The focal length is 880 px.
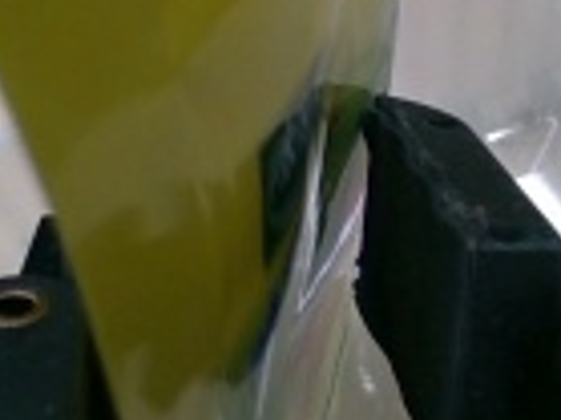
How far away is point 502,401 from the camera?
0.264 feet

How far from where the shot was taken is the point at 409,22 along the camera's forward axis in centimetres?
22.5

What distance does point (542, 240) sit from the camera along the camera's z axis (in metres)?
0.076

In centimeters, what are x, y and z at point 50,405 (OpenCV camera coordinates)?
(-1.6, 1.3, 6.1)

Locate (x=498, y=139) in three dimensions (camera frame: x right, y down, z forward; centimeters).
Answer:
(6.8, -2.3, 28.3)

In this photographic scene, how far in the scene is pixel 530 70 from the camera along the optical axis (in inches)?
10.66

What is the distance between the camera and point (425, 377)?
85mm

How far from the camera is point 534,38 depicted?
10.15 inches

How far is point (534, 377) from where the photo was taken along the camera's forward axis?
0.079m

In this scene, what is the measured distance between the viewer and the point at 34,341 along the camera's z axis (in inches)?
2.67

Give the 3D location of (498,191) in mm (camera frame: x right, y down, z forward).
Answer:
(20, -2, 84)

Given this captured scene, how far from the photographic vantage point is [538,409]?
0.263ft
